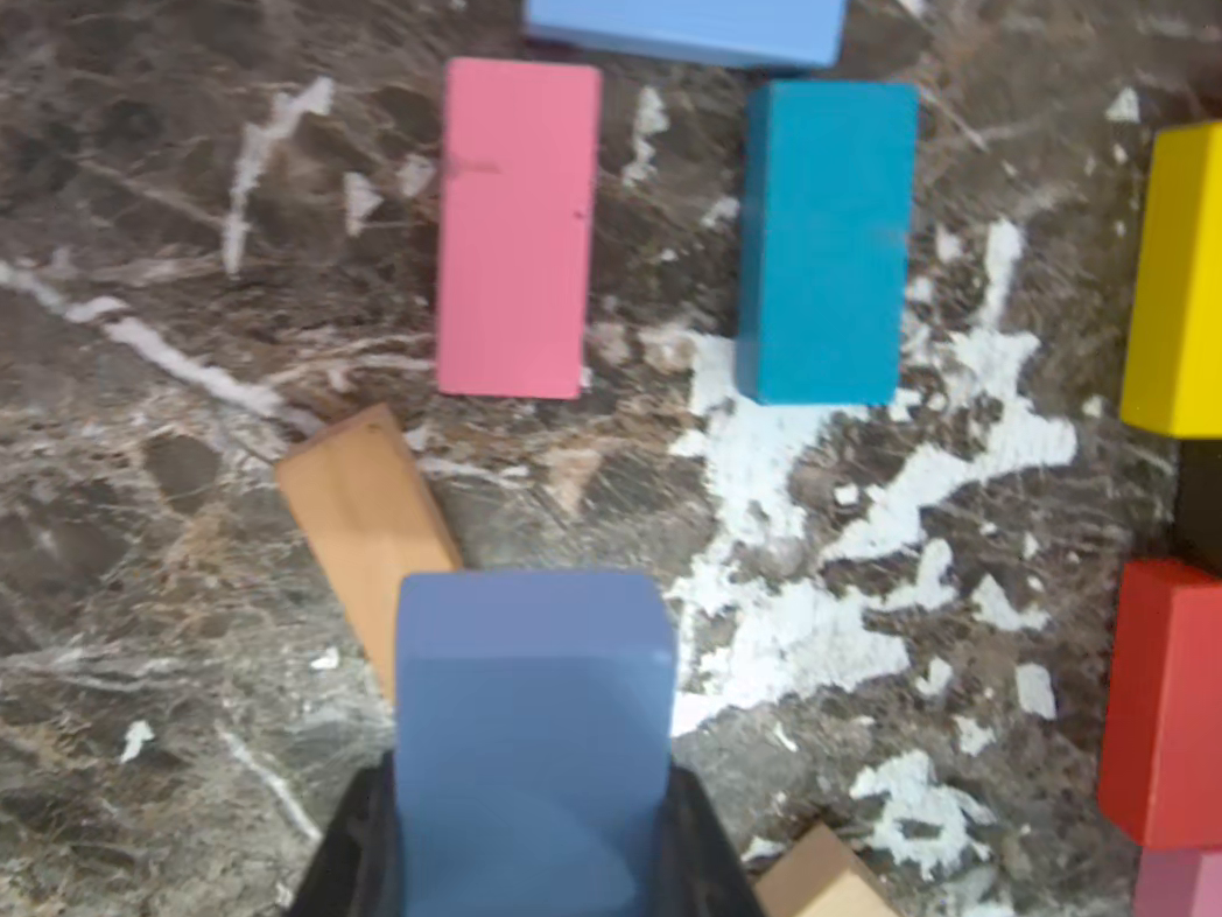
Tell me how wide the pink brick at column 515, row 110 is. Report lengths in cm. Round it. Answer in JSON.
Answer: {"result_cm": 3}
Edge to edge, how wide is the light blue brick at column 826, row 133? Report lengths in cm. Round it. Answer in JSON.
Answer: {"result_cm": 3}
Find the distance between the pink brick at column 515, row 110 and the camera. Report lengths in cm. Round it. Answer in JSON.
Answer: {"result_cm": 15}
